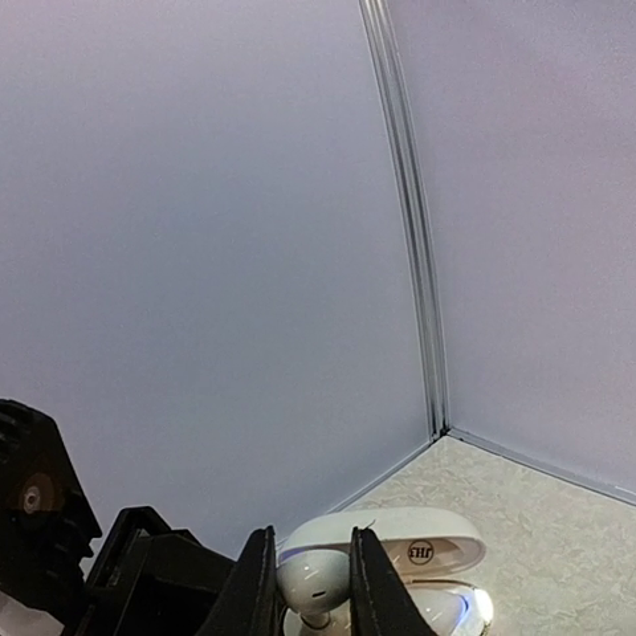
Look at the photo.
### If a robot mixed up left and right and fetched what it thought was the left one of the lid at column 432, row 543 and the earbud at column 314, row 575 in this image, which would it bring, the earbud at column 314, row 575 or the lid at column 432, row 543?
the lid

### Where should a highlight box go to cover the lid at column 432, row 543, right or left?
right

